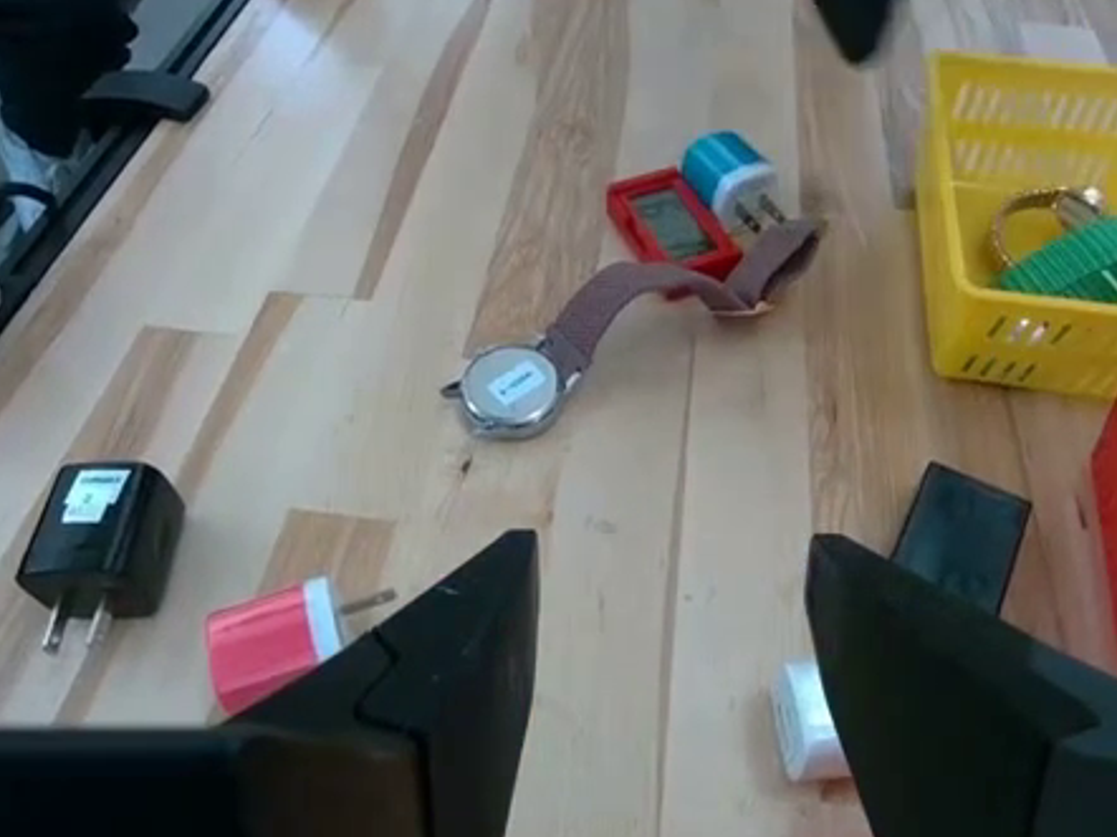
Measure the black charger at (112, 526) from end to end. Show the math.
Physical size ~ 5.0 cm
Edge pixels: (76, 618), (139, 461)
Size in the image = sqrt((139 - 76)**2 + (618 - 461)**2) = 169 px
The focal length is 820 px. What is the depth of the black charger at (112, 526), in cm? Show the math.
Distance = focal length * physical size / size in the image = 820 * 5.0 / 169 = 24.3 cm
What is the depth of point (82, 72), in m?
0.407
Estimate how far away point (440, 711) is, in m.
0.063
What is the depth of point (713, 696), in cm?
24.3
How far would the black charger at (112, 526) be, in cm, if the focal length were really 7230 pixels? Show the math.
Distance = focal length * physical size / size in the image = 7230 * 5.0 / 169 = 213.9 cm
